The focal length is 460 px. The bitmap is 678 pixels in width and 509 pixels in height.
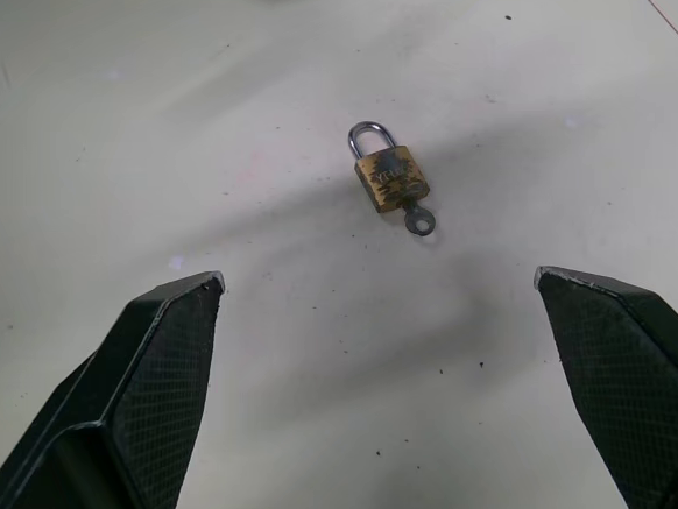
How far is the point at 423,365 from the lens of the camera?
153mm

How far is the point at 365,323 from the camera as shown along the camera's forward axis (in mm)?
158

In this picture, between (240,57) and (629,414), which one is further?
(240,57)

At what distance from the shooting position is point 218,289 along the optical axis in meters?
0.103

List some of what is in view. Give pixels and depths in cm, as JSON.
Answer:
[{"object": "brass padlock", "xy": [390, 176], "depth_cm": 16.6}]

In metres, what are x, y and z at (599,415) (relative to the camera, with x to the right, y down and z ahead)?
(0.046, 0.028, 0.079)

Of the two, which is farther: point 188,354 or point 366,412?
point 366,412

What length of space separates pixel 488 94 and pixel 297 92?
8.3 centimetres

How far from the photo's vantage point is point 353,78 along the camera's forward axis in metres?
0.199

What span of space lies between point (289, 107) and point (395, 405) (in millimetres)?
125

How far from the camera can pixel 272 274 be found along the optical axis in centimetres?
16.4

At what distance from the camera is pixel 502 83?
203mm

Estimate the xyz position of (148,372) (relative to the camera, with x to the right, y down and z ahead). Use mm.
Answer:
(-27, 17, 66)

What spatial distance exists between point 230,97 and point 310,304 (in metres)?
0.096

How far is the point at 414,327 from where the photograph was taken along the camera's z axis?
0.520 feet

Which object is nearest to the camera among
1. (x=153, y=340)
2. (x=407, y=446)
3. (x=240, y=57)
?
(x=153, y=340)

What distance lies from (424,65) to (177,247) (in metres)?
0.132

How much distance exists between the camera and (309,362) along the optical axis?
150 mm
